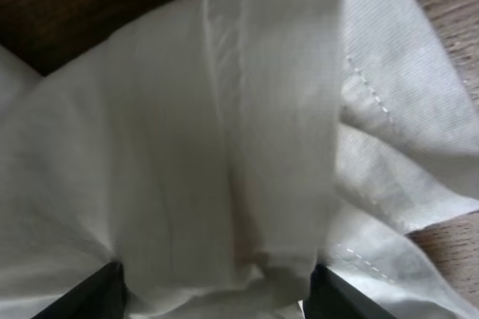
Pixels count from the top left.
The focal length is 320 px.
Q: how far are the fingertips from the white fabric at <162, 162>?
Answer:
41 millimeters.
